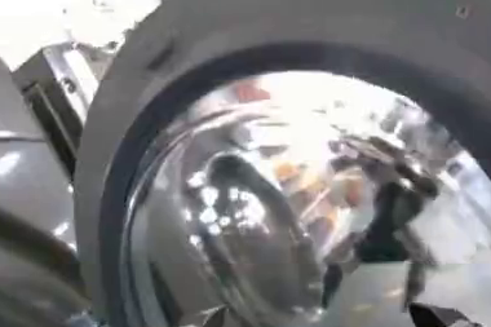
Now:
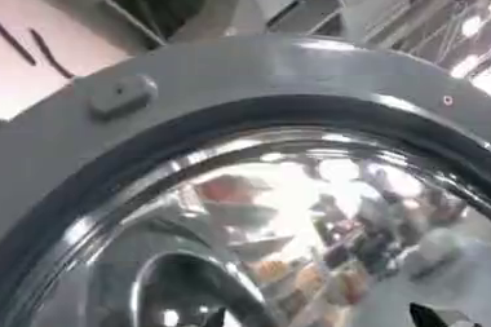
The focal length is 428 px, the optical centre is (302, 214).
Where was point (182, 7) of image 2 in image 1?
out of view
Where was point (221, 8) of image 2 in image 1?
out of view
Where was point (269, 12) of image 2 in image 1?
out of view
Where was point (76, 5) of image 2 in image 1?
out of view
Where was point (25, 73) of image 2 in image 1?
out of view
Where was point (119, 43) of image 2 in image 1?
out of view
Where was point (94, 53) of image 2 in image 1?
out of view
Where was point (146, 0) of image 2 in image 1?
out of view
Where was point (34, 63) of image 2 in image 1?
out of view
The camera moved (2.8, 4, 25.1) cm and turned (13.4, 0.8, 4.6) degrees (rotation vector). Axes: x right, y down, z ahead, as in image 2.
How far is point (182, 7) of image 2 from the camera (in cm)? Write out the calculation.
Match in image 1: out of view, so can't triangulate
Estimated depth: about 410.3 cm
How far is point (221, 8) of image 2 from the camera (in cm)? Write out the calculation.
Match in image 1: out of view, so can't triangulate
Estimated depth: about 412.8 cm
